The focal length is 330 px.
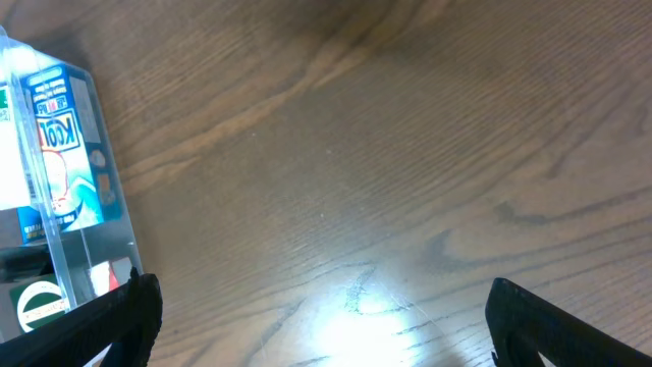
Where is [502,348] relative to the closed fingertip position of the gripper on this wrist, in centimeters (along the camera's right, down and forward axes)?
(4.8, 1.0, -0.7)

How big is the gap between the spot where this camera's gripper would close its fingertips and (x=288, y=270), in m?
0.251

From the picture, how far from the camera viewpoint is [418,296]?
1.039 feet

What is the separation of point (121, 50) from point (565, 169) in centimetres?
46.4

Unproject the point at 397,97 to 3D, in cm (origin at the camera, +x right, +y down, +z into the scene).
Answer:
(7.1, -8.0, 31.3)

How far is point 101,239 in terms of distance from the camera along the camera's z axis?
349 millimetres

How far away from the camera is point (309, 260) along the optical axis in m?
0.334

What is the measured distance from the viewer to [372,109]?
0.318 meters

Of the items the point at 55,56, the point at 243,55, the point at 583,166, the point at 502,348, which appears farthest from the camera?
the point at 55,56

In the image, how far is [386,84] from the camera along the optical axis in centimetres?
31.5

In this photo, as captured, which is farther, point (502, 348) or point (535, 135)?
point (535, 135)

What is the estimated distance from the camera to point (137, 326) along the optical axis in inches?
3.29

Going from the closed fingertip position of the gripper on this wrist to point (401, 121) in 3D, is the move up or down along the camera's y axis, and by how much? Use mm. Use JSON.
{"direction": "up", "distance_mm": 92}

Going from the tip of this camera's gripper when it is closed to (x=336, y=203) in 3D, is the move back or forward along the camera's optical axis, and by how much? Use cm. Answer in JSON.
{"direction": "forward", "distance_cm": 23.2}

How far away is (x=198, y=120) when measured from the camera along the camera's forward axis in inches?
13.74

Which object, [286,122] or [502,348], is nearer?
[502,348]

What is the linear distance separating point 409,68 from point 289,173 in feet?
0.501

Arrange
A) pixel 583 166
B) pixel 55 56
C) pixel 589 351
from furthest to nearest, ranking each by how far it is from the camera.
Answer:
pixel 55 56
pixel 583 166
pixel 589 351

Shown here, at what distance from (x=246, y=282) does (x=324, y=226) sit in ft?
0.340

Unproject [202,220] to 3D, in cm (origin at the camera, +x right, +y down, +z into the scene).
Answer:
(-12.9, 4.1, 35.2)

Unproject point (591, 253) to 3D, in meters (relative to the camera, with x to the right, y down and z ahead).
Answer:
(0.237, 0.063, 0.289)

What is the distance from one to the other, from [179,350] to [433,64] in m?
0.398

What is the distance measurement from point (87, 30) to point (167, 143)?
0.162 m

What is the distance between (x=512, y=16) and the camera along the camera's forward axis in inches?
11.57

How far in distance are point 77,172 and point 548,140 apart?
18.01 inches

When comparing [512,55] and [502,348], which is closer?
[502,348]

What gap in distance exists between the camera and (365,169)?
321 millimetres
